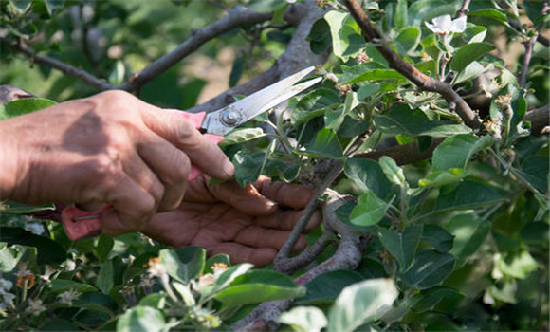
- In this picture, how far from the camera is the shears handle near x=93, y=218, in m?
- approximately 0.665 m
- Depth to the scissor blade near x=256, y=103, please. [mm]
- approximately 705 mm
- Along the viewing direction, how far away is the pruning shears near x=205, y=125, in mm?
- approximately 710 mm
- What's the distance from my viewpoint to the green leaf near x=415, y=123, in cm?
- approximately 66.0 cm
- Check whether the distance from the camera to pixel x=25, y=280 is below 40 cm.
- no
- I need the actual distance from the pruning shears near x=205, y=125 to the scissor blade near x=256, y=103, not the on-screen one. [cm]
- approximately 3.6 cm
